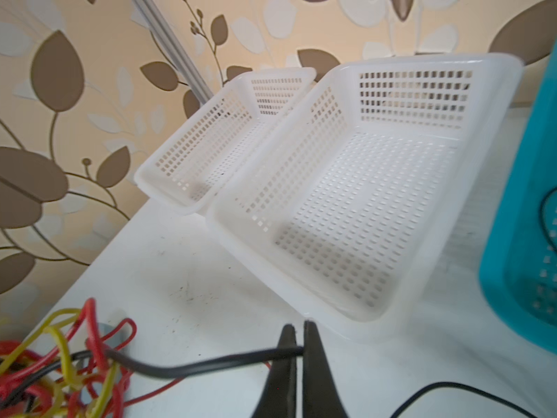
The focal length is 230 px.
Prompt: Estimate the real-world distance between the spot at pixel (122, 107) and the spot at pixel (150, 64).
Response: Looks like 13.7 centimeters.

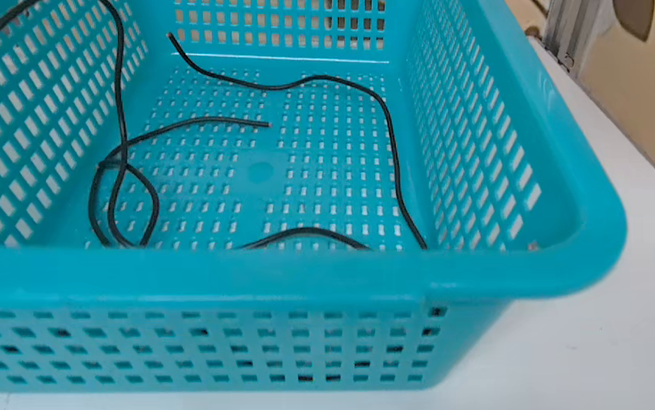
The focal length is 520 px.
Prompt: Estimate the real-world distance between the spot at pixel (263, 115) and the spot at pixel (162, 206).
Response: Looks like 10.4 centimeters.

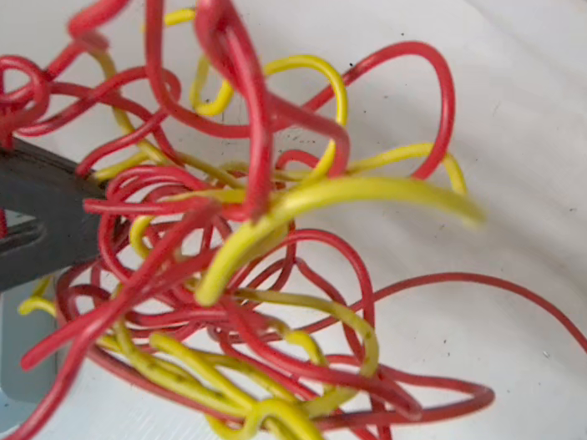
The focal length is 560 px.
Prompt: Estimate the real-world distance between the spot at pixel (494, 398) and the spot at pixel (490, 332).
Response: Looks like 2.3 centimeters.

